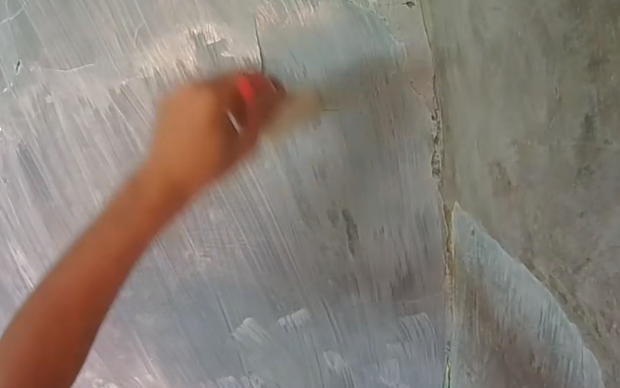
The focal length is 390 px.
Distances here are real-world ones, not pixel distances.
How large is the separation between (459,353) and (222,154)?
19.15 inches

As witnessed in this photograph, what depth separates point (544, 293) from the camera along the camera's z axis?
1.030ft

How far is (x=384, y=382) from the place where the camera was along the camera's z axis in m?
0.594

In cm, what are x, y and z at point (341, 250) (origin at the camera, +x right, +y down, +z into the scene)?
(4.1, 7.2, 50.3)

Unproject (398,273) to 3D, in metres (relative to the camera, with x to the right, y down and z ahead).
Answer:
(0.123, 0.108, 0.523)

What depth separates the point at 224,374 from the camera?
55.3 centimetres

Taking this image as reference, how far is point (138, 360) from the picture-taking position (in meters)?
0.527

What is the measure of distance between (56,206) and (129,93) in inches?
7.22

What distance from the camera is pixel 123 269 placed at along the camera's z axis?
270mm

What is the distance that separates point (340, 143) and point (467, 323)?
312 mm

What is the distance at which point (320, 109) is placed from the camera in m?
0.444

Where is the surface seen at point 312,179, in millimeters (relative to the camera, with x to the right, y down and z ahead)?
(3, -18, 471)

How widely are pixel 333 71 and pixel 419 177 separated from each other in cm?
16.9

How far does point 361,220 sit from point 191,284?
0.785 ft

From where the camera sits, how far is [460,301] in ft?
1.723

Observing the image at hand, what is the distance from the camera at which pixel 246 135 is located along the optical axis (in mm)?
306

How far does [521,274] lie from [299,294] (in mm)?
290

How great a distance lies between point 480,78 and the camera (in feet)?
1.159
